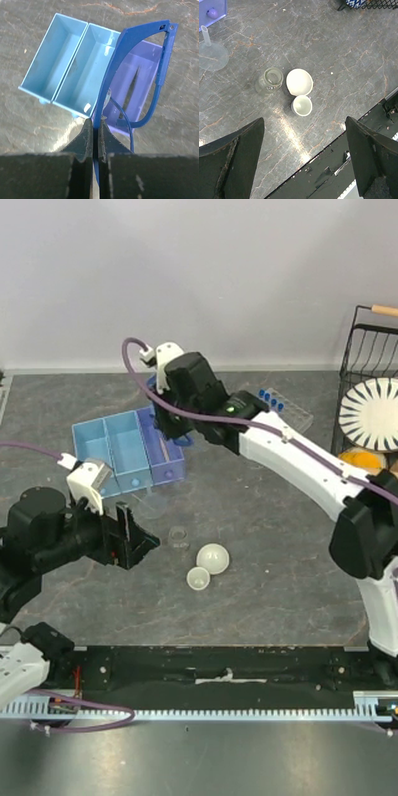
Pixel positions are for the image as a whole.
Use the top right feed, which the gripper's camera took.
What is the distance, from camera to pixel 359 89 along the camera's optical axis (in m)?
0.466

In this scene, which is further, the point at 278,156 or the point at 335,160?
the point at 335,160

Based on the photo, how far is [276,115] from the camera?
0.364 meters

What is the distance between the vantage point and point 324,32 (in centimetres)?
45.0

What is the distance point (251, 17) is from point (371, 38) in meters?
0.377

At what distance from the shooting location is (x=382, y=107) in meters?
0.488

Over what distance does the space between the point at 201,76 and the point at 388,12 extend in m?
0.637

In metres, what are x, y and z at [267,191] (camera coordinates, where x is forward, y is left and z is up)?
(0.332, 0.063, -0.188)

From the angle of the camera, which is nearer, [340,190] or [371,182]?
[371,182]

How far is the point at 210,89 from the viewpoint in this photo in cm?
32.3

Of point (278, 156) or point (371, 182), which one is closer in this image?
point (371, 182)

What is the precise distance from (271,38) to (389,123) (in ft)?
1.384

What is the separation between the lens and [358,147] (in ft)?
0.357

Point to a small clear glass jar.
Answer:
(269, 80)

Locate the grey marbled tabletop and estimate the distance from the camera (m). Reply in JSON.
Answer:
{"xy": [358, 62], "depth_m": 0.480}

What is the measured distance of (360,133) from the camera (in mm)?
106

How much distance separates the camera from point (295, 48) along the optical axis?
40.8 cm

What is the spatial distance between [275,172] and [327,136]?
149 mm

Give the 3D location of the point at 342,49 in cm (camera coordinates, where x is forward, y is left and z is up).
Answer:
(46.6, -12.9, 14.7)
